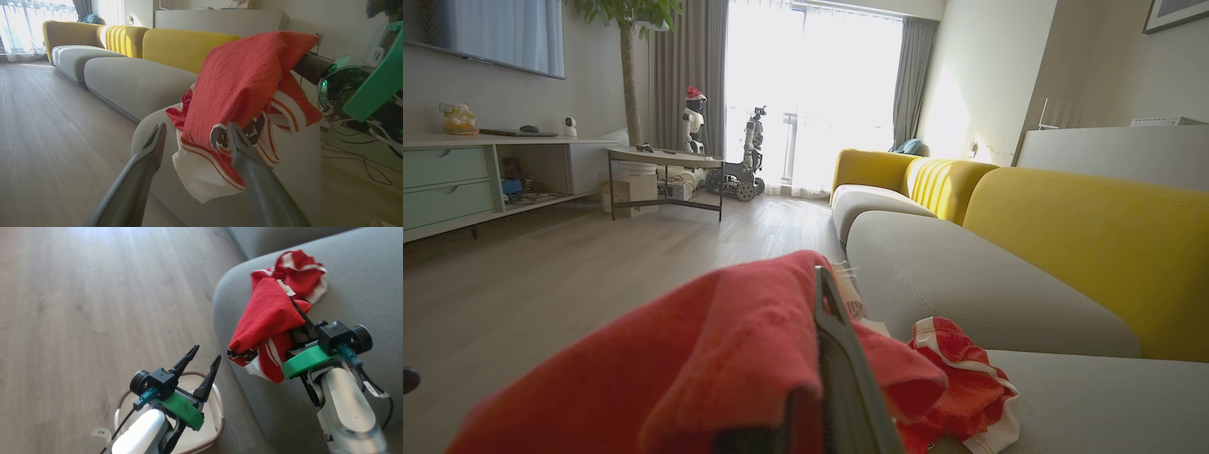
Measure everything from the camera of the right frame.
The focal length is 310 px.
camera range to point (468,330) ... 0.97m
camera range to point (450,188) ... 1.33m
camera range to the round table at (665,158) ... 2.19m
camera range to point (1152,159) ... 1.09m
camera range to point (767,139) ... 4.14m
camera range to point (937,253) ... 1.04m
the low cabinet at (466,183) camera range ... 1.40m
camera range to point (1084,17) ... 1.83m
